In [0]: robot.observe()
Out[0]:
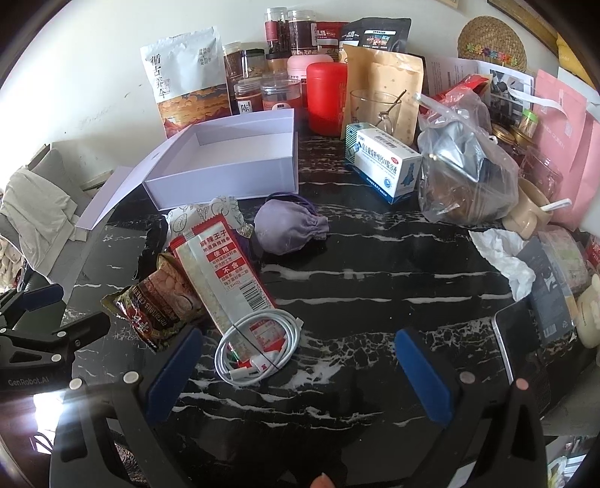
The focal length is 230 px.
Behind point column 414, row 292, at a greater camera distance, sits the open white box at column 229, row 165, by 54 mm.
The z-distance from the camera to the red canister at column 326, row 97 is 351 mm.
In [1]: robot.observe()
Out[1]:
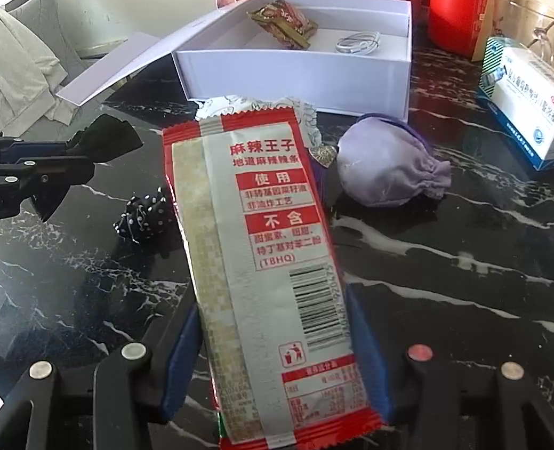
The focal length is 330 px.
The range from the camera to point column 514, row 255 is 174 mm.
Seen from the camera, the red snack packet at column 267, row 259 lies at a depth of 112 mm.
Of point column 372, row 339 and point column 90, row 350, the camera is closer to point column 372, row 339.
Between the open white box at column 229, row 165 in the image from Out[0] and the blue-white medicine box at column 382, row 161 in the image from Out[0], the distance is 196 mm.
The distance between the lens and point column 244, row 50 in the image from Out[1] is 258 mm.
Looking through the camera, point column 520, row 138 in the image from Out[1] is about 227 mm away.
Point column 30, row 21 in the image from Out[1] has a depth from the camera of 635 mm.
